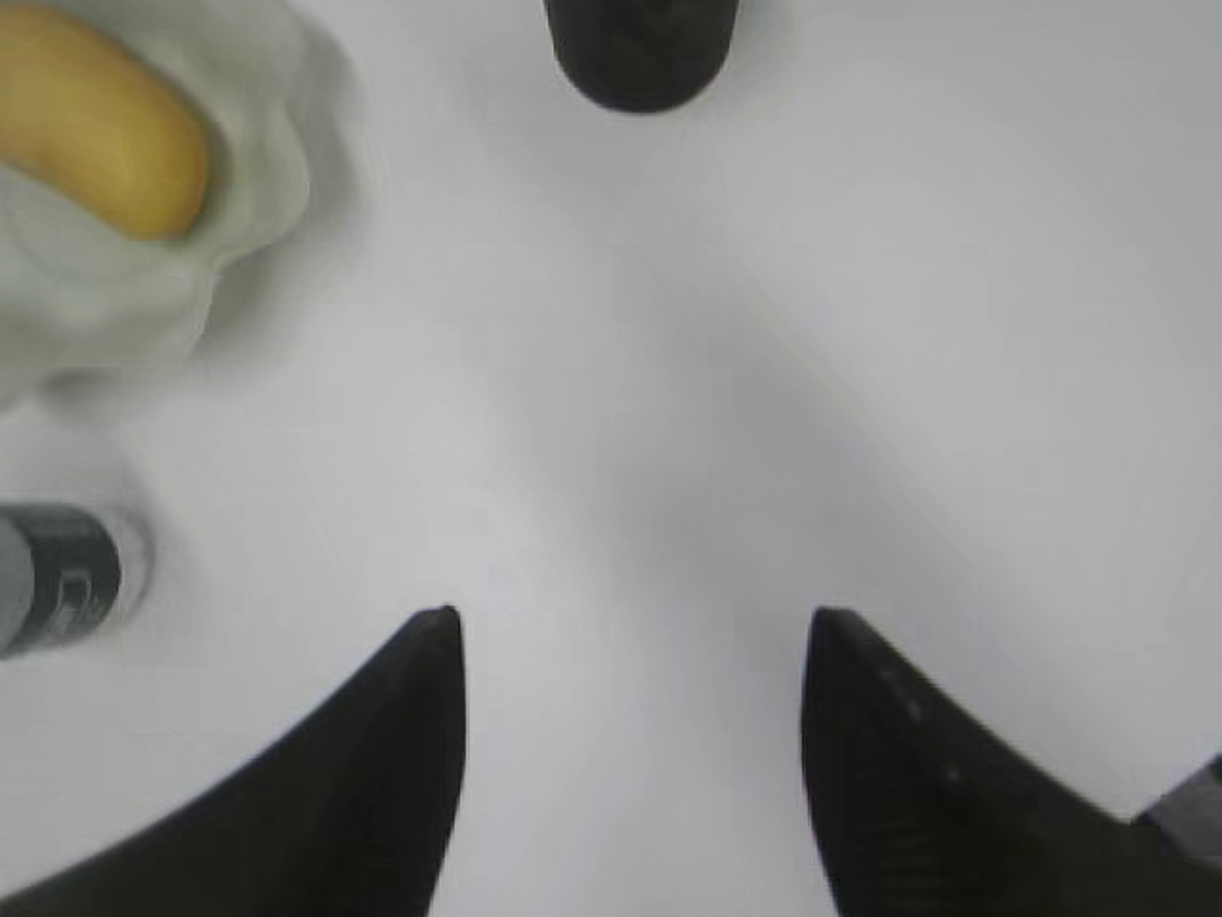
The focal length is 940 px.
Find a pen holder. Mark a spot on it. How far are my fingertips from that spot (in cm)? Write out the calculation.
Where the fingertips would meet: at (628, 671), depth ≈ 12.0 cm
Pen holder: at (642, 48), depth ≈ 35.9 cm
Ahead = object depth - fingertip depth = 35.9 - 12.0 = 23.9 cm
Right of the fingertips ≈ 1.0 cm
Down from the fingertips ≈ -17.5 cm
Total distance = √(ahead² + right² + down²) = √(23.9² + 1.0² + (-17.5)²) = 29.6 cm
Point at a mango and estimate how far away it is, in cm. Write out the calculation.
Pixel: (104, 123)
Opposite edges: (54, 188), (133, 55)
Span in the image = √((133 - 54)² + (188 - 55)²) = 155 px
Real span ≈ 6.1 cm
Depth = focal length × real span / span in the image = 940 × 6.1 / 155 = 37.0 cm
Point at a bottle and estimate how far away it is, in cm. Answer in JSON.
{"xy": [56, 572], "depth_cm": 32.8}
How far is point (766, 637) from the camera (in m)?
0.38
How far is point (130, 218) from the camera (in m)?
0.37
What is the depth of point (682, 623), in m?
0.38
